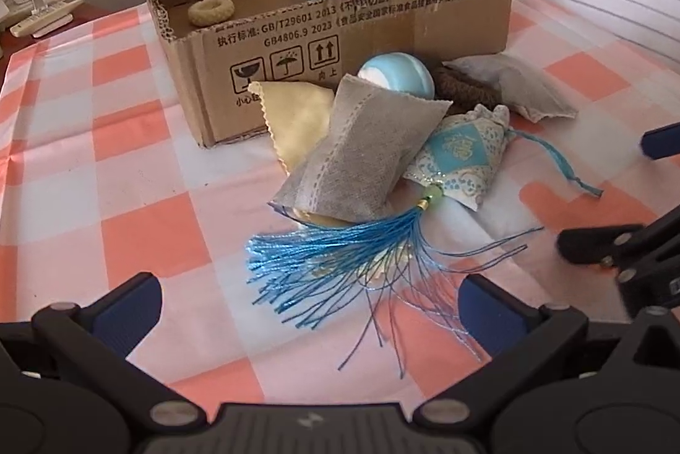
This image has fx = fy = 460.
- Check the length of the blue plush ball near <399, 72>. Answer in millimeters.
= 41
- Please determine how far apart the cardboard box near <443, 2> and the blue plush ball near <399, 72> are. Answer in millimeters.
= 75
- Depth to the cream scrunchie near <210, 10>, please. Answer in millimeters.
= 384
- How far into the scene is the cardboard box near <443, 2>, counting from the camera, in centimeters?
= 28.7
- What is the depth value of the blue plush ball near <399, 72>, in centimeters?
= 25.7
